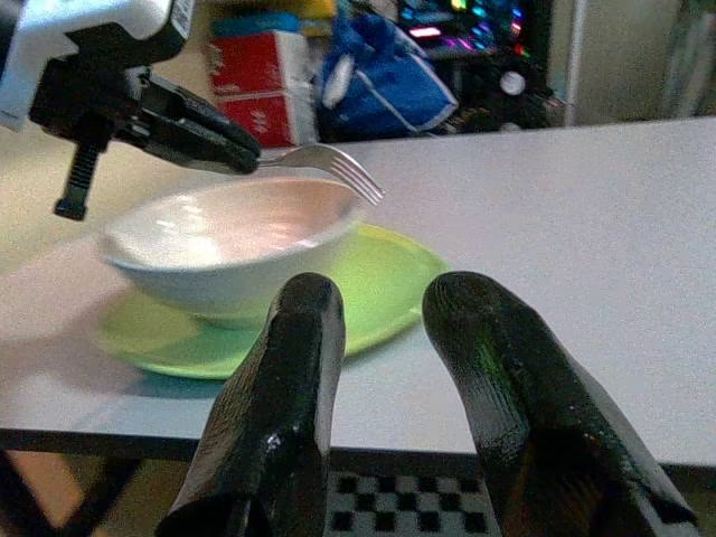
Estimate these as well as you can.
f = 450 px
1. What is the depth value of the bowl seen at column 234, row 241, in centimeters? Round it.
It's 33cm away.
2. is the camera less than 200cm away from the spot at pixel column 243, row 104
Yes.
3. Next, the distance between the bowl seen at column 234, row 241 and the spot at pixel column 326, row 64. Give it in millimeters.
They're about 688mm apart.
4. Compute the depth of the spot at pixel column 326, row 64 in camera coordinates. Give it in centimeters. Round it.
Roughly 90cm.
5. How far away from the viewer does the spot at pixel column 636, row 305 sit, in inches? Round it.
Looks like 10in.
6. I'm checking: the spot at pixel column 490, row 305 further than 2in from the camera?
Yes.
